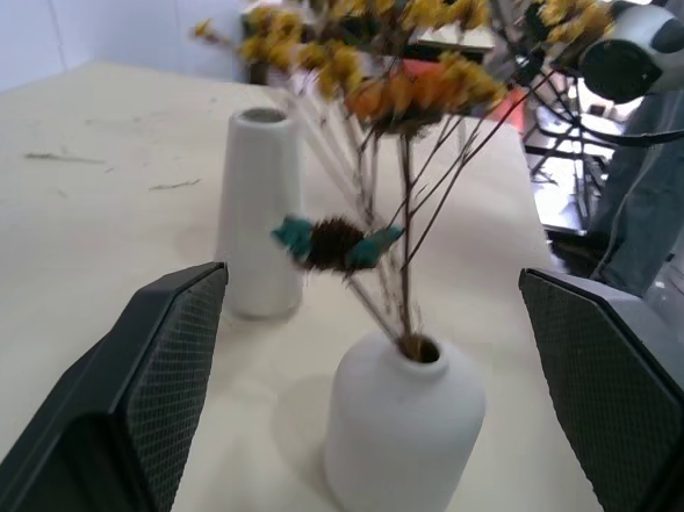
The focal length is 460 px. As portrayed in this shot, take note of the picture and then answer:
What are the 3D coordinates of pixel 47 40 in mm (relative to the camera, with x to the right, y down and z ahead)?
(-499, -366, 768)

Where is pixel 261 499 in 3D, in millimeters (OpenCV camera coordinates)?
(-41, 126, 237)

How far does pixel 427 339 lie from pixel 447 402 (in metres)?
0.030

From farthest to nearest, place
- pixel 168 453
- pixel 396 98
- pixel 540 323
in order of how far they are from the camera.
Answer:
pixel 396 98 > pixel 540 323 > pixel 168 453

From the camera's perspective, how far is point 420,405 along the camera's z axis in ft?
0.633

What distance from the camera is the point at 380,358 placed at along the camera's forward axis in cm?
20.9

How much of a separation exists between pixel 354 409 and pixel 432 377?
0.037m

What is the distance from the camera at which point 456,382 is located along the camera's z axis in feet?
0.662

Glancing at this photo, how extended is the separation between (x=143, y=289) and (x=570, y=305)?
0.076 meters

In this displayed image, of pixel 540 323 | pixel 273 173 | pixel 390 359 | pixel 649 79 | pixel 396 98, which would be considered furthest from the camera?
pixel 649 79

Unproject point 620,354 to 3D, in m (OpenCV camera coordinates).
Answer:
(0.042, 0.015, 0.068)

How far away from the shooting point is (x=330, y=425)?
228 millimetres

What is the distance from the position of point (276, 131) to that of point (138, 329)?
234mm

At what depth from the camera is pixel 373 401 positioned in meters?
0.199

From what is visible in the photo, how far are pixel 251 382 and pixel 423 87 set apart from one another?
0.718 feet

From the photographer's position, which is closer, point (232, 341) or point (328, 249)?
point (328, 249)

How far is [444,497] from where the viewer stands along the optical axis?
0.711 feet

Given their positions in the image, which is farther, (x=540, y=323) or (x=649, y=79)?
(x=649, y=79)

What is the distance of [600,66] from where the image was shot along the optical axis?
0.408 meters

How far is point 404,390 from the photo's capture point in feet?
0.647

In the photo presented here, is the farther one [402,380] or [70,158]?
[70,158]

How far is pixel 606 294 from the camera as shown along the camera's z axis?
77 millimetres

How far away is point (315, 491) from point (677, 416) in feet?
0.720
